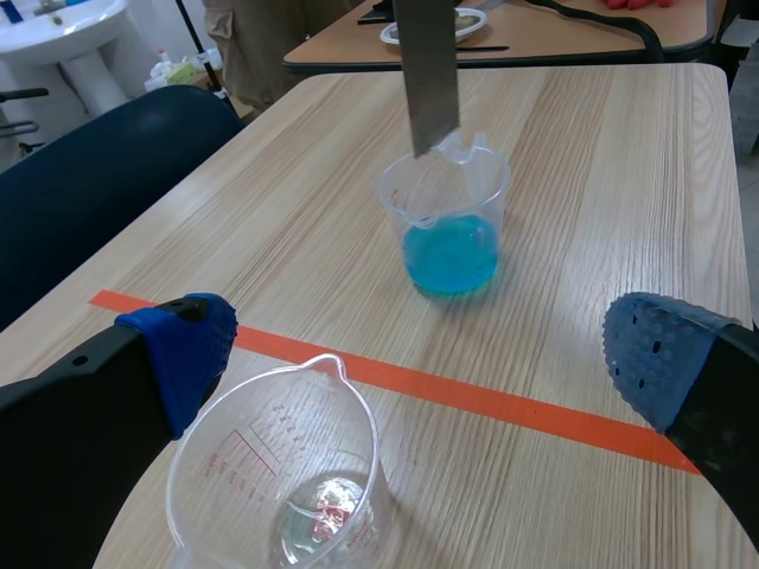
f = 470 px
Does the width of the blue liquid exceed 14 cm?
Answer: No
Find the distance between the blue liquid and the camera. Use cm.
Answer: 33.6
